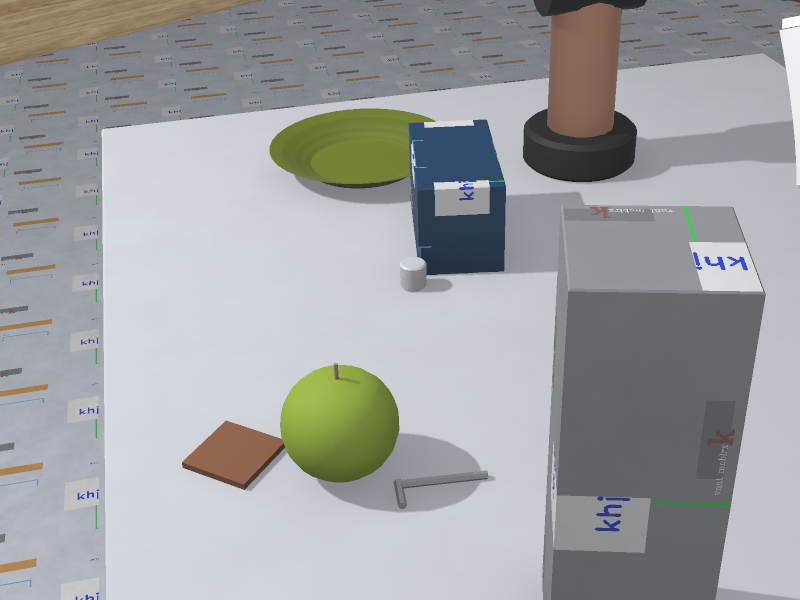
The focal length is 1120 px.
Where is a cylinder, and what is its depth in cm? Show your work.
Pixel: (413, 274)
Opposite edges: (413, 257), (413, 291)
Span in pixels = 291 - 257 = 34 px
True span ≈ 2.5 cm
Depth = focal length × true span / span in pixels = 1120 × 2.5 / 34 = 82.4 cm
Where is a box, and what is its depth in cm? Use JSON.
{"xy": [647, 399], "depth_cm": 43.5}
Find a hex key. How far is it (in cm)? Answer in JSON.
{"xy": [433, 481], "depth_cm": 64.7}
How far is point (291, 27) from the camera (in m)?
4.107
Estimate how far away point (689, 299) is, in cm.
41.0
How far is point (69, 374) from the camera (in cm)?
225.9
